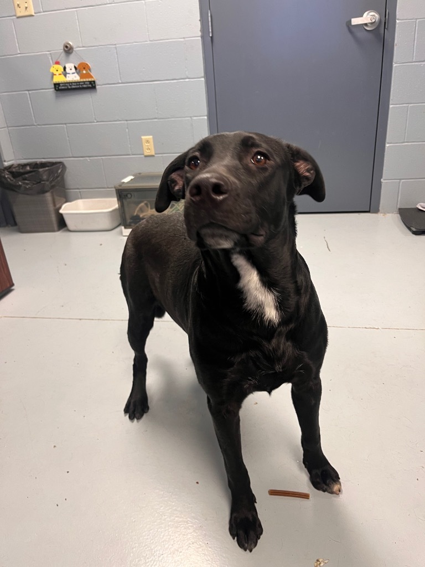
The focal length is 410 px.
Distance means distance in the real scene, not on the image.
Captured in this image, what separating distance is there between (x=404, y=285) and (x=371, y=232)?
844mm

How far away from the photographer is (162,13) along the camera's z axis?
3031 mm

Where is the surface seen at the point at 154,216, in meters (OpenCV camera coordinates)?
(-0.21, -0.24, 1.48)

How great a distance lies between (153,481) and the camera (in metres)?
1.21

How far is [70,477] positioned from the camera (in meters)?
1.25

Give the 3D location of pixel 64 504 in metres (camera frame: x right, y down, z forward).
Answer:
(-0.42, 0.63, 1.17)

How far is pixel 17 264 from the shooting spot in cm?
286

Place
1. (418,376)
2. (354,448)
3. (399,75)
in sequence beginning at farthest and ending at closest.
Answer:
(399,75) > (418,376) > (354,448)

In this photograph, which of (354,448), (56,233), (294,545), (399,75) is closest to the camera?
(294,545)

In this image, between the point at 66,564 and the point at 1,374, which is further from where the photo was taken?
the point at 1,374

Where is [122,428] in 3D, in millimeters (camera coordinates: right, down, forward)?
(-314, 501, 1419)

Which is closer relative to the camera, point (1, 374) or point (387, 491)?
point (387, 491)

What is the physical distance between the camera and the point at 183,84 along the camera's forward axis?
10.5ft

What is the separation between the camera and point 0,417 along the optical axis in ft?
4.94

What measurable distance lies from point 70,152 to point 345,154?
2.32 meters

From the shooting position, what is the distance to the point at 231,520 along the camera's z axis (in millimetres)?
1052

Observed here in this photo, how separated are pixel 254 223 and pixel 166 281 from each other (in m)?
0.52

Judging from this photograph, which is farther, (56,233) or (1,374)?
(56,233)

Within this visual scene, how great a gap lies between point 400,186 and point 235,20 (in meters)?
1.75

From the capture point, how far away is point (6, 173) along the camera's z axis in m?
3.33

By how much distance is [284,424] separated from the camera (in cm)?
137

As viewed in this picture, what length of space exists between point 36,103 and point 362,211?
9.41 feet

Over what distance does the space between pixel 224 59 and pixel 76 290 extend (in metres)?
2.06
